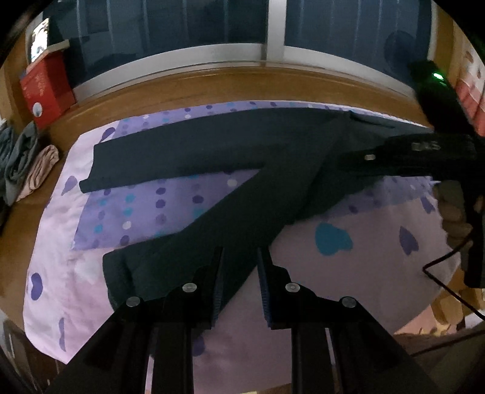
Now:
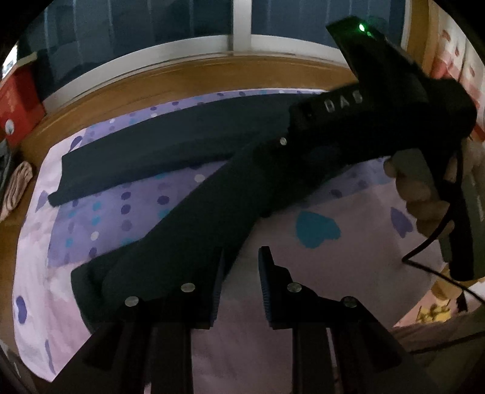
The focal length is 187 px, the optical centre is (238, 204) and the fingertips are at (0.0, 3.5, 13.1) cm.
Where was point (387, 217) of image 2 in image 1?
[396, 234]
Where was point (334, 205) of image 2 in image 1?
[350, 220]
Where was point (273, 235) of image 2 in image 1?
[294, 242]
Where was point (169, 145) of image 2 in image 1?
[205, 149]
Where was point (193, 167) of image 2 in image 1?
[226, 172]
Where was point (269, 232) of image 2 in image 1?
[291, 238]
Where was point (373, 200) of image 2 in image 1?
[384, 218]
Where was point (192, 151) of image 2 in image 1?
[225, 156]
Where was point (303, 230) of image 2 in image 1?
[320, 240]
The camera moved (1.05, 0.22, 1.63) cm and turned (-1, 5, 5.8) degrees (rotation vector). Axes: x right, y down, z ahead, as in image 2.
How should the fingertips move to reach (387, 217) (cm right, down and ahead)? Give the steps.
In image 1: (396, 234)
Lens distortion: too large to triangulate
Depth ≈ 13.7 cm
Right of the camera ≈ 14.3 cm
Down from the camera ≈ 1.2 cm
Offset = (right, down, depth) - fingertips = (14.3, 1.2, 13.7) - (0.0, 3.5, 13.1) = (14.3, -2.3, 0.6) cm
Would the fingertips close on that exact spot? no
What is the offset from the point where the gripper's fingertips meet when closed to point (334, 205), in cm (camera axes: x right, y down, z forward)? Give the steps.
In image 1: (350, 220)
Lens distortion: too large to triangulate
Depth ≈ 15.3 cm
Right of the camera ≈ 8.7 cm
Down from the camera ≈ 0.1 cm
Offset = (right, down, depth) - fingertips = (8.7, 0.1, 15.3) - (0.0, 3.5, 13.1) = (8.7, -3.4, 2.2) cm
Would the fingertips close on that exact spot? no
